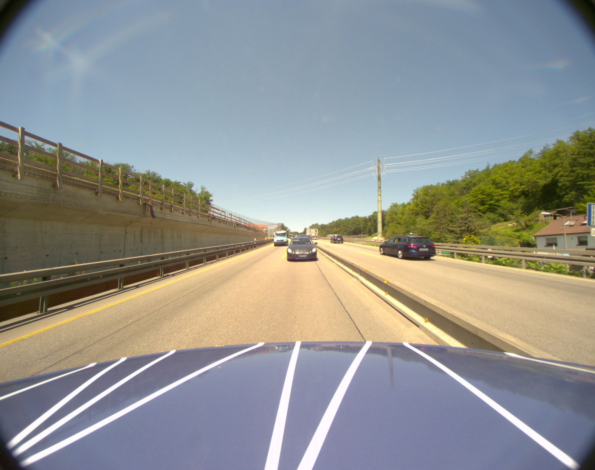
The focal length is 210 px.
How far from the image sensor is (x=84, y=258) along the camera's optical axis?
9.97 metres

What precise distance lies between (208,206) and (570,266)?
23948 mm

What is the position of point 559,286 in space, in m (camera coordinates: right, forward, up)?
(7.87, 6.30, -1.49)

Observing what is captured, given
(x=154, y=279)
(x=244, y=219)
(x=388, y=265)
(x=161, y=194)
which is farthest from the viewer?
(x=244, y=219)

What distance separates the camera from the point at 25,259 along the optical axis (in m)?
7.81

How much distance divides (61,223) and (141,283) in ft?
14.7

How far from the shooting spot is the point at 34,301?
4.25 m

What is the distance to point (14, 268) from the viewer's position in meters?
7.52

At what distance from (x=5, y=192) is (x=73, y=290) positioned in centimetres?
488

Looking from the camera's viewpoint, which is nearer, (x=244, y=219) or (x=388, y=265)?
(x=388, y=265)

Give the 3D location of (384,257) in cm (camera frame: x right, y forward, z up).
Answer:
(594, 1448, -142)

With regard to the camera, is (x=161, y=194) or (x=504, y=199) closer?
(x=161, y=194)

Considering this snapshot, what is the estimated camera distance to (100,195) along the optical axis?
968cm

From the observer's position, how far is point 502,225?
62559 mm

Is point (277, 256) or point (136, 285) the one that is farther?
point (277, 256)

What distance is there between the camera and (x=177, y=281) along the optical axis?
830 centimetres

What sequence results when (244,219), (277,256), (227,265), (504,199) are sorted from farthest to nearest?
(504,199), (244,219), (277,256), (227,265)

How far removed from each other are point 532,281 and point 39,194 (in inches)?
688

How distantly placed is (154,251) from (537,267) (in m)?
21.7

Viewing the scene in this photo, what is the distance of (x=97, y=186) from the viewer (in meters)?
9.36

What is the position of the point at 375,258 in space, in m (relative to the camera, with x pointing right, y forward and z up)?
(5.31, 14.41, -1.43)

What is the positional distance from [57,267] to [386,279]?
44.4 feet

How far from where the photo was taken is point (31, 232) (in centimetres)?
797
